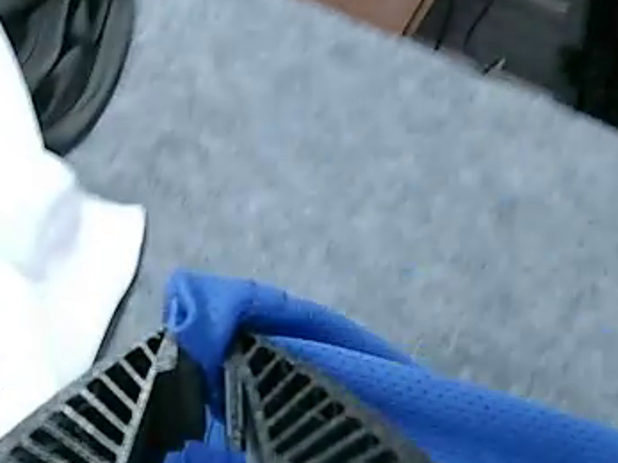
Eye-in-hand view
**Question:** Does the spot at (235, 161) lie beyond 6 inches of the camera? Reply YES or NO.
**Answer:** YES.

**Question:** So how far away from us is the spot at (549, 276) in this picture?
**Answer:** 13.7 inches.

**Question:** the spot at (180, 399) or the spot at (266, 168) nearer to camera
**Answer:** The spot at (180, 399).

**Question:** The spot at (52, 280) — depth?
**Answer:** 11.4 inches.

